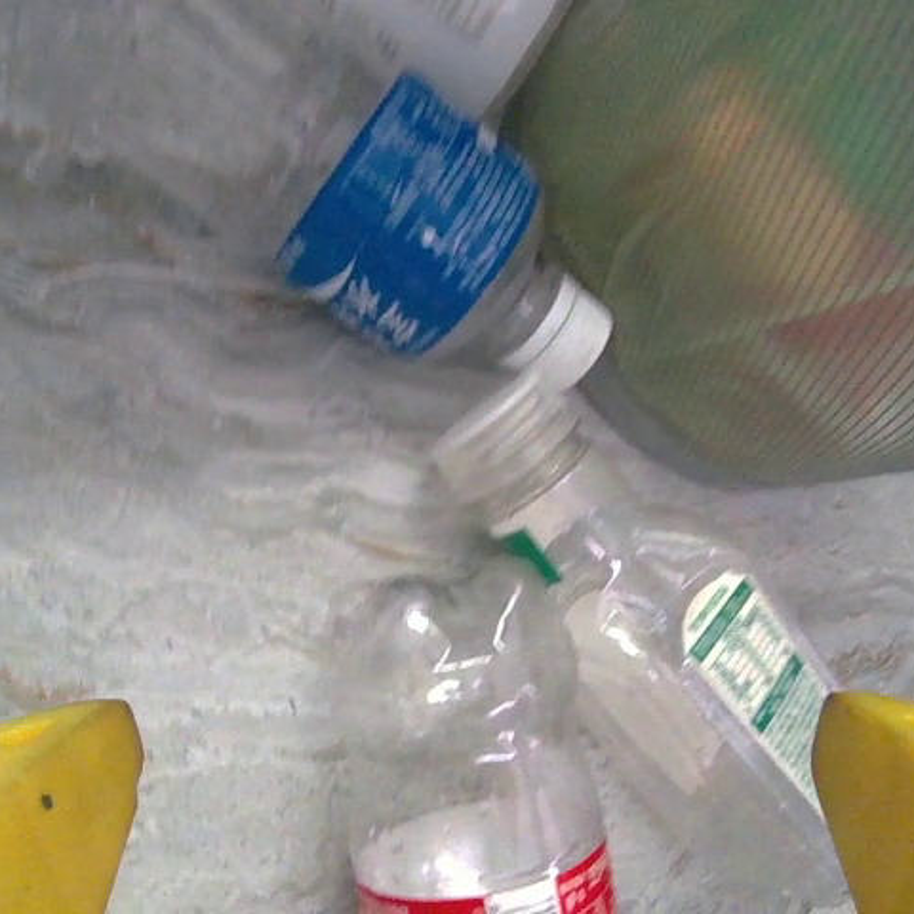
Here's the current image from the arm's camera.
**Question:** Dragging a cursor across the photo from the left edge to the right edge, which would it pass first, the green-label bottle located at x=711, y=667 or the red-label bottle located at x=463, y=707?
**Answer:** the red-label bottle

**Question:** If a hook dragged the green-label bottle located at x=711, y=667 horizontally until it lined up with the picture's centre, would it move left or right?
**Answer:** left

